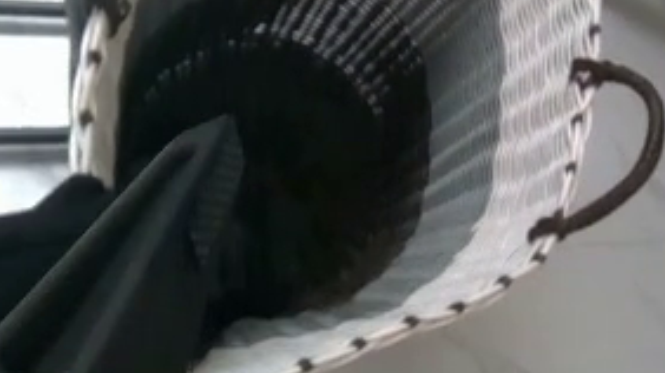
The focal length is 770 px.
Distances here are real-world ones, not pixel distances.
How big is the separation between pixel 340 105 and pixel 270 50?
0.10 metres

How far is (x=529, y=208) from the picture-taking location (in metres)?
0.57

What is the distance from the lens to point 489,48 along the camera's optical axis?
0.72 metres

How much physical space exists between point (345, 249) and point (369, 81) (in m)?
0.20

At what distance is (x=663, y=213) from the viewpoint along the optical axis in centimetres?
107.1

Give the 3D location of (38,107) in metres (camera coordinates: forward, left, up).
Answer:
(0.891, 0.310, 0.086)

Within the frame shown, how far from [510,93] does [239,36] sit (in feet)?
1.14

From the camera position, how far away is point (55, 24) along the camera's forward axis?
2.975 feet

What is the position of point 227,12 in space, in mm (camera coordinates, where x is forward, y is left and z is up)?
(842, 107, 185)

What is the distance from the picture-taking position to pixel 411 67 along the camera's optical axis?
2.836 ft

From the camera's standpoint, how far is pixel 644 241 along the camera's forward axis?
105.3 cm

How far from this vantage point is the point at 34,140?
2.818 ft

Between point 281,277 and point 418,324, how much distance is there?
0.41 meters

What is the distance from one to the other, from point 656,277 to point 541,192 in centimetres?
58.3

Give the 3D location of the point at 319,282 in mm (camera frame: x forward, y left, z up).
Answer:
(864, 10, -105)

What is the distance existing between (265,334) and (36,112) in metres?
0.40

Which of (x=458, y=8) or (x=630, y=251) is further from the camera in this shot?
(x=630, y=251)

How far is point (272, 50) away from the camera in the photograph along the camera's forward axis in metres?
0.93

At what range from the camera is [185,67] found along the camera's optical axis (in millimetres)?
859
